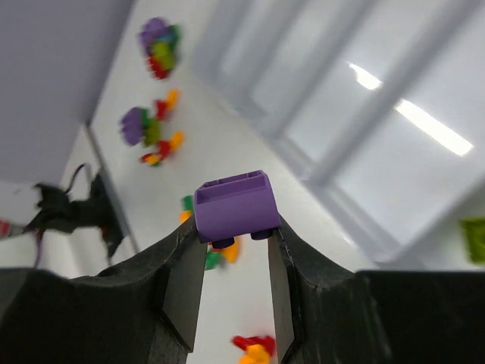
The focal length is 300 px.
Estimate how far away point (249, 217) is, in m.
0.114
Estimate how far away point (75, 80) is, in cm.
72.8
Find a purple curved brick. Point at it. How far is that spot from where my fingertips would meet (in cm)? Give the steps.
Where the fingertips would meet: at (237, 217), depth ≈ 14.9 cm
Purple curved brick: at (132, 128), depth ≈ 51.4 cm
Ahead = object depth − fingertip depth = 51.4 − 14.9 = 36.5 cm
Right of the fingertips ≈ -19.6 cm
Down from the fingertips ≈ -10.8 cm
Straight-line distance = √(ahead² + right² + down²) = √(36.5² + (-19.6)² + (-10.8)²) = 42.8 cm
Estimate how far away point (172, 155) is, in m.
0.479
